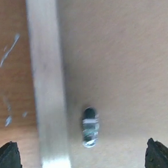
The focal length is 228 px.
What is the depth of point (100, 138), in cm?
14.1
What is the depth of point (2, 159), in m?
0.076
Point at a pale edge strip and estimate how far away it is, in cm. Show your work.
Position in the image: (44, 67)
Endpoints: (32, 74), (62, 71)
Apparent size = √((62 - 32)² + (74 - 71)²) = 30 px
Actual size ≈ 1.6 cm
Depth = focal length × actual size / apparent size = 228 × 1.6 / 30 = 12.2 cm
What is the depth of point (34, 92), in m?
0.134
